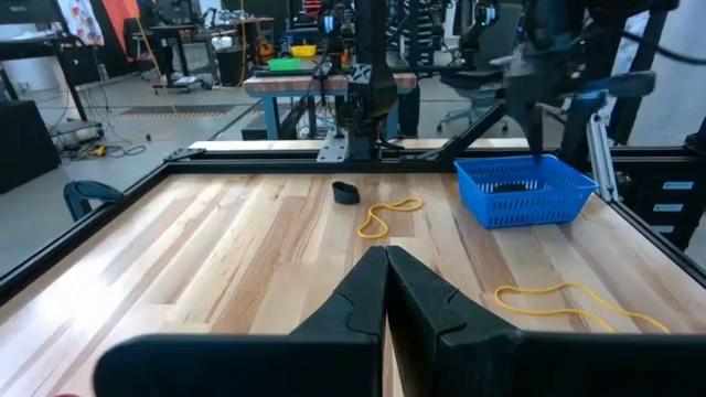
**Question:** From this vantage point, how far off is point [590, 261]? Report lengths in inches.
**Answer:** 15.7

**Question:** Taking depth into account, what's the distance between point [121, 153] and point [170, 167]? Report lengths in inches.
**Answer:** 131.0

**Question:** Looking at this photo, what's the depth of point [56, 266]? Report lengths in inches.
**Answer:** 16.9

